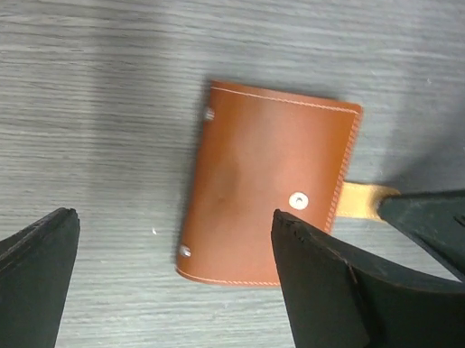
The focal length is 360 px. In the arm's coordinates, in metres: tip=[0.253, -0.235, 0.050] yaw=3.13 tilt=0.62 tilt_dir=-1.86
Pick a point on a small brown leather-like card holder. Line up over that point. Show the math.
Small brown leather-like card holder: at (274, 152)
Where the gripper would land: (160, 192)
Error right in the image ≈ 0.055 m
Error up in the image ≈ 0.023 m
Image right, in the arm's axes = (cos(yaw), sin(yaw)) = (cos(3.13), sin(3.13)) = (-1.000, 0.012)
Image up, in the arm's axes = (-sin(yaw), cos(yaw)) = (-0.012, -1.000)
Move = error right · image right + error up · image up = 0.055 · (-1.000, 0.012) + 0.023 · (-0.012, -1.000) = (-0.055, -0.022) m
Target = tip + move = (0.253, -0.235) + (-0.055, -0.022) = (0.198, -0.257) m
Distance to move = √((-0.055)² + (-0.022)²) = 0.059 m
Lined up before moving (within 0.02 m)? 0.059 ≥ 0.02, so no
